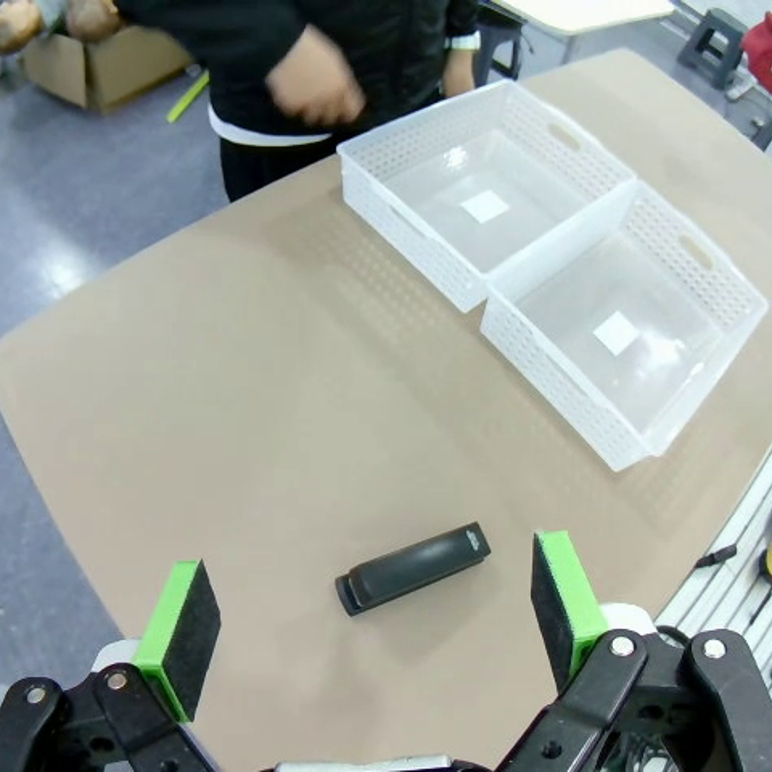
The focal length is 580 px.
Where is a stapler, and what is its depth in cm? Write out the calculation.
Pixel: (414, 566)
Endpoints: (340, 596), (484, 537)
Apparent size = √((484 - 340)² + (596 - 537)²) = 156 px
Physical size ≈ 12.0 cm
Distance from the camera = focal length × physical size / apparent size = 580 × 12.0 / 156 = 44.6 cm
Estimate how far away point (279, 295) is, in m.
0.566
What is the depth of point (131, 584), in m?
0.436
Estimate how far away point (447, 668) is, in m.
0.420
